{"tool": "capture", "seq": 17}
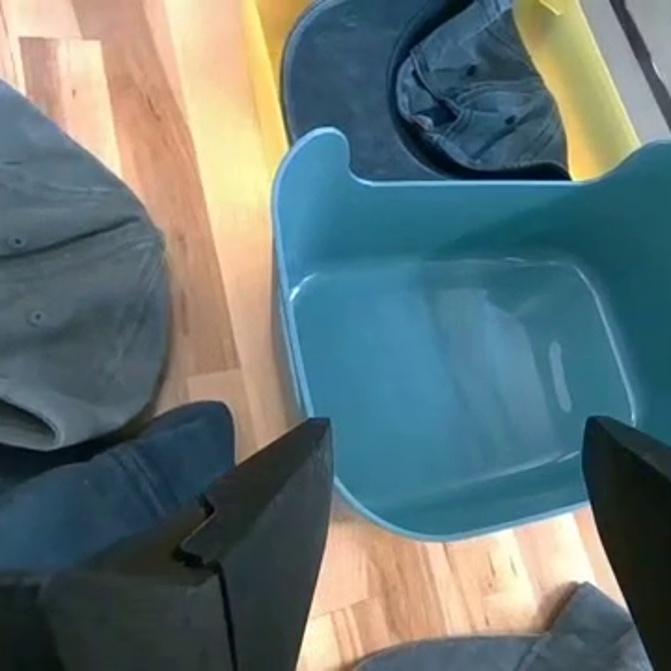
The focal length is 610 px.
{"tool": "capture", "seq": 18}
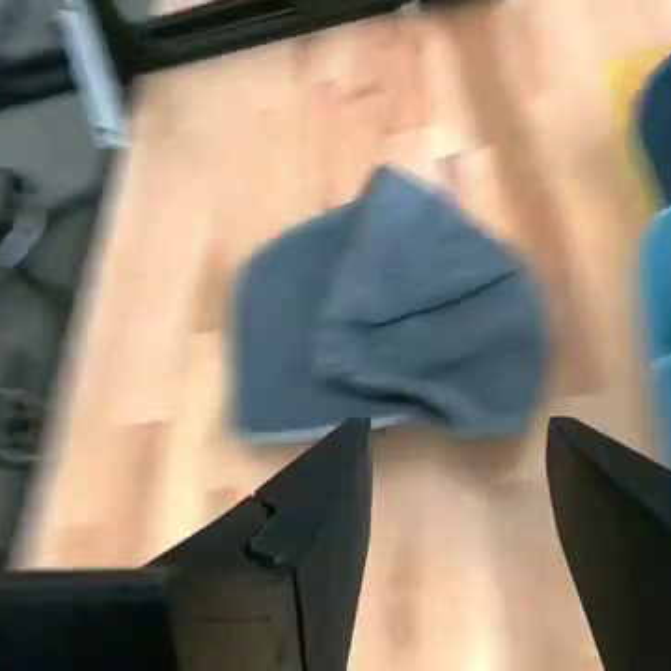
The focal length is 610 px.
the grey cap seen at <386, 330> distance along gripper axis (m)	0.30
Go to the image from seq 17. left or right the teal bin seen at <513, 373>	right
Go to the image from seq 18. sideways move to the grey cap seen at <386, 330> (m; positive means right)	-0.03
